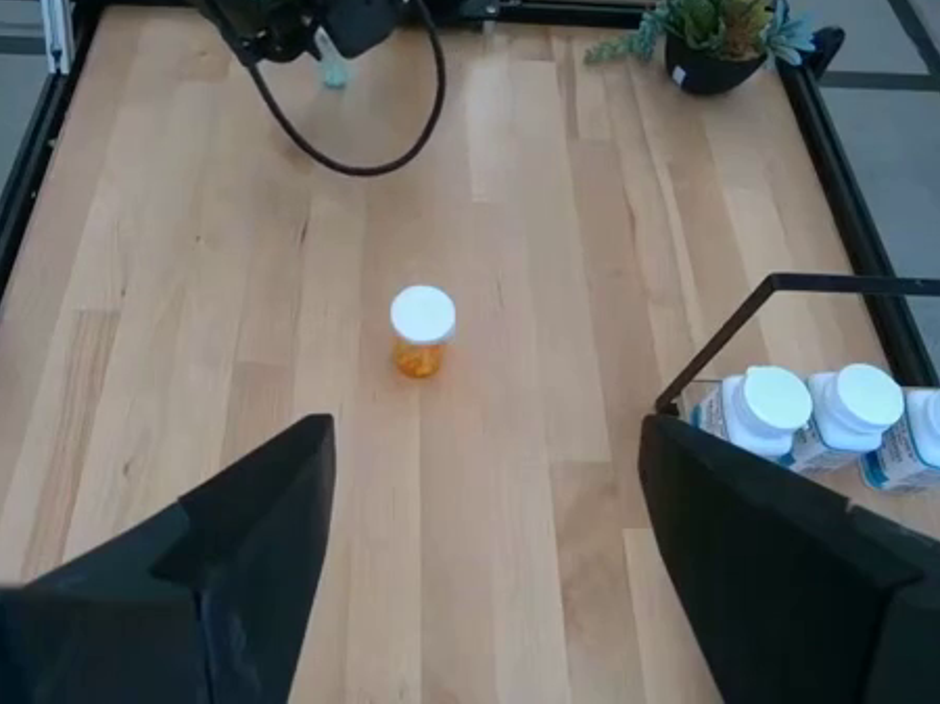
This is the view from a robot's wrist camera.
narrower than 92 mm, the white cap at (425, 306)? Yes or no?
Yes
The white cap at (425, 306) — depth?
Roughly 475 mm
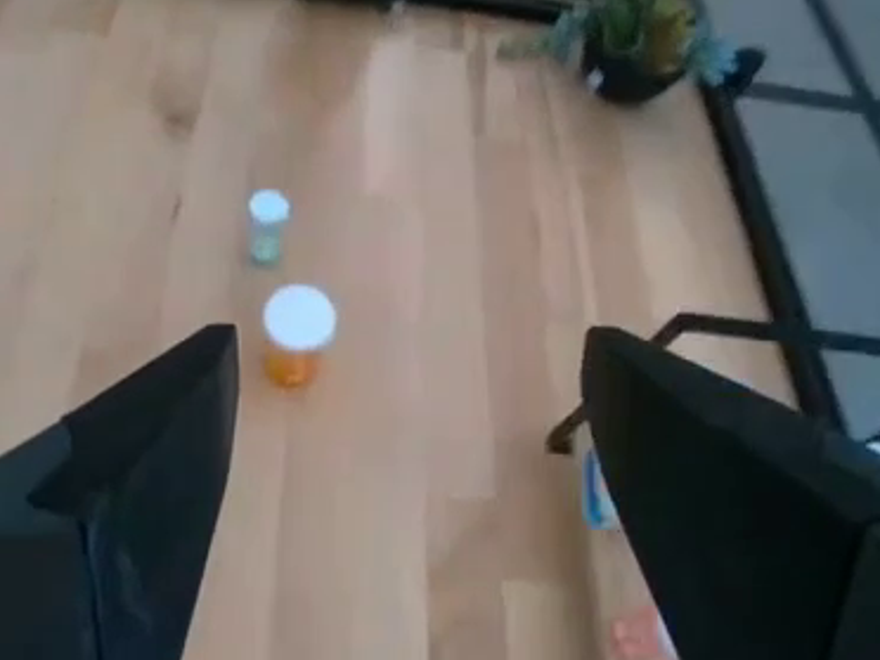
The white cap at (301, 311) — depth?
Roughly 482 mm
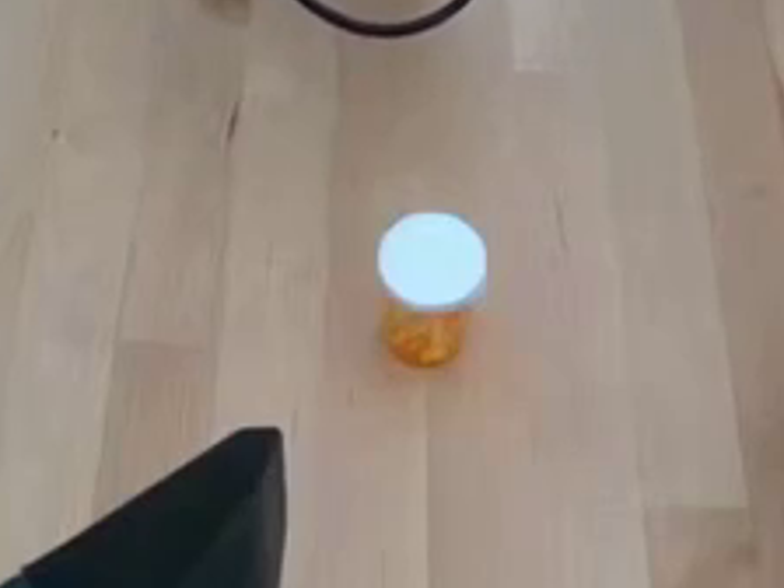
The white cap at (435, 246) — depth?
Roughly 475 mm
